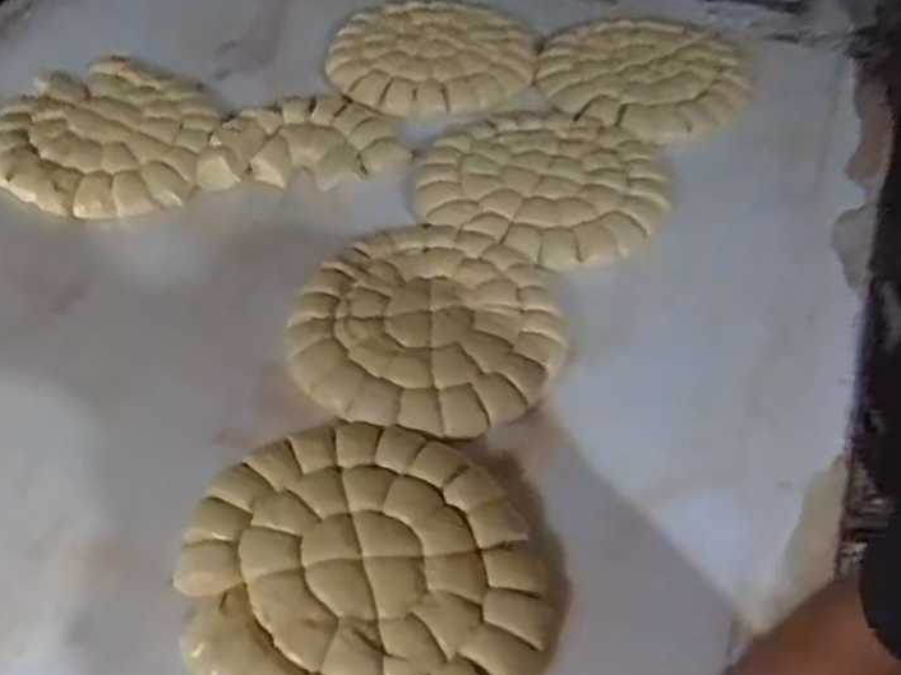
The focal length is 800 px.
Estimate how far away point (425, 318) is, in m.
0.77
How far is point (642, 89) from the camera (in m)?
1.05
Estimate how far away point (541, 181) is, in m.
0.91
